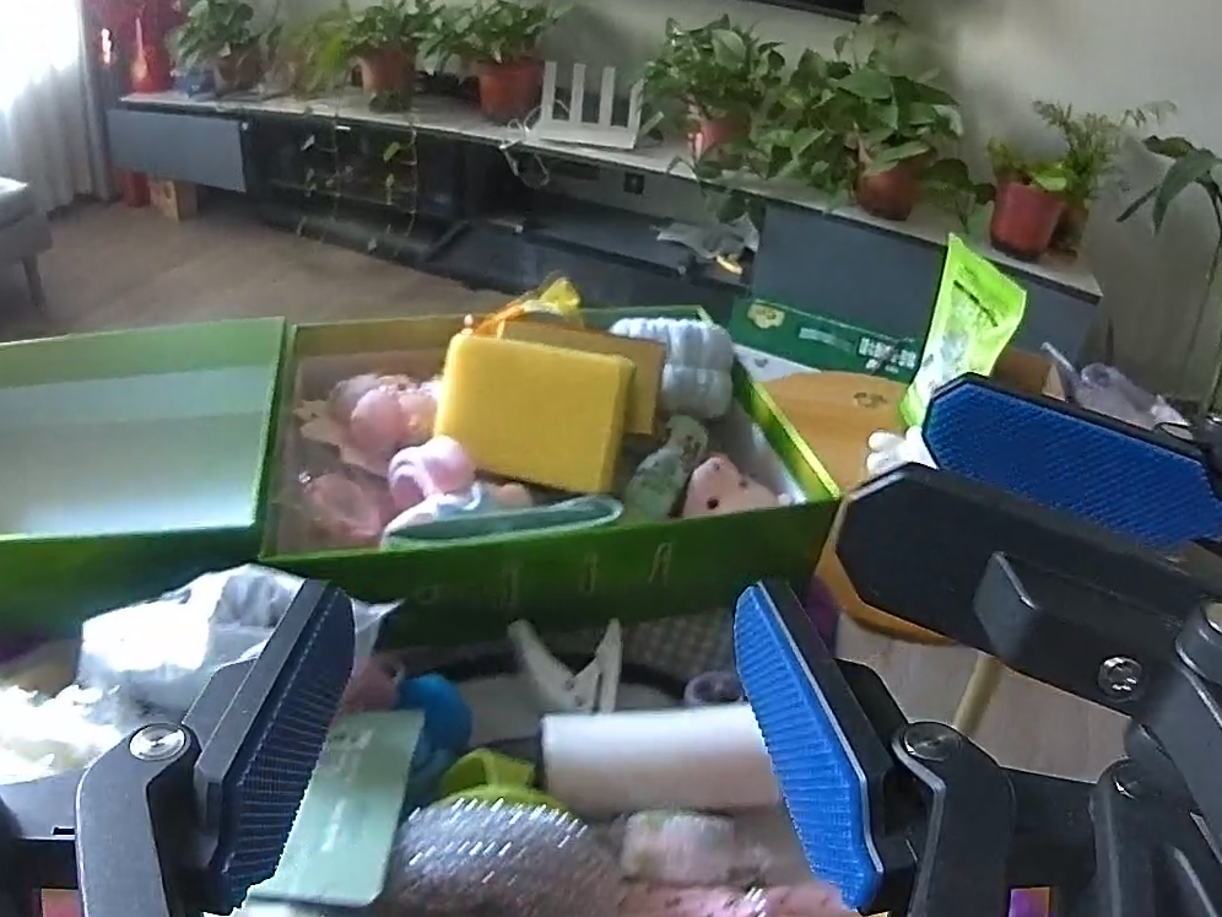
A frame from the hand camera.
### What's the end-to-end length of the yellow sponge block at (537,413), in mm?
Roughly 96 millimetres

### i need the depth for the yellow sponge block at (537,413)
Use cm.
Roughly 37.8 centimetres

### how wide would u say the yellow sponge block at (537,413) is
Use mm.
Roughly 68 millimetres

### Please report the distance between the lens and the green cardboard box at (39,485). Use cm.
Roughly 40.5 centimetres

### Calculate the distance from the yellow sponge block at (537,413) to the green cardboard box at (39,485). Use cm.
Roughly 32.6 centimetres

